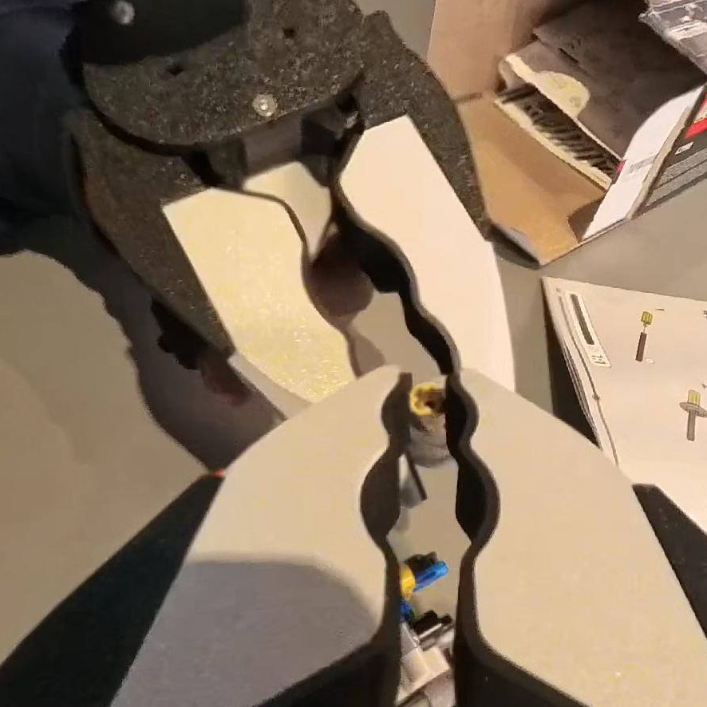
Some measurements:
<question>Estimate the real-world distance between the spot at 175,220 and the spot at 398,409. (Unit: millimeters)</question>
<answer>78</answer>
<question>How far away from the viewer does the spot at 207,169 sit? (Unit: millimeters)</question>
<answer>176</answer>
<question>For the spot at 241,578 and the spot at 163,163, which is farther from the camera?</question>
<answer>spot at 163,163</answer>
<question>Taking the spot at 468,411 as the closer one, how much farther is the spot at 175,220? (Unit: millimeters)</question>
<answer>53</answer>
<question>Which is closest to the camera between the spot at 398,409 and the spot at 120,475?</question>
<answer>spot at 398,409</answer>
